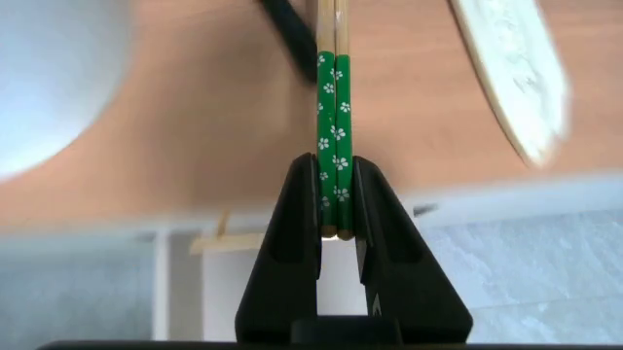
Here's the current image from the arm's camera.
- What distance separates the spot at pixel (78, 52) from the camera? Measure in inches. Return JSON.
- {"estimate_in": 6.7}
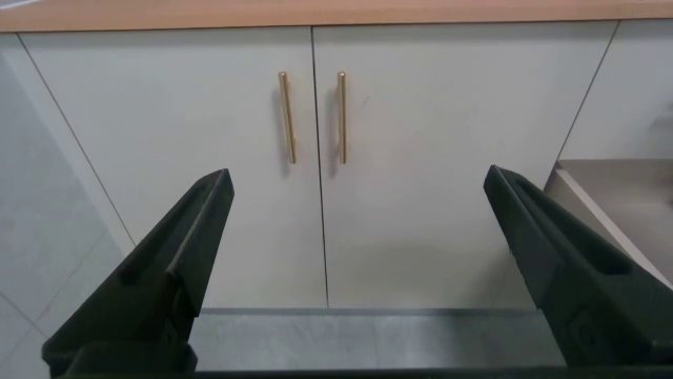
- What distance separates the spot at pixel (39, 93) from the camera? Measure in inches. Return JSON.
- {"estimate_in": 20.3}
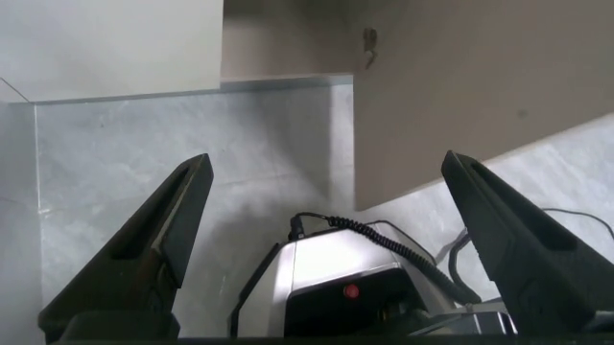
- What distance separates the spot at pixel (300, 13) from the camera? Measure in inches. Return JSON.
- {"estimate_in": 34.2}
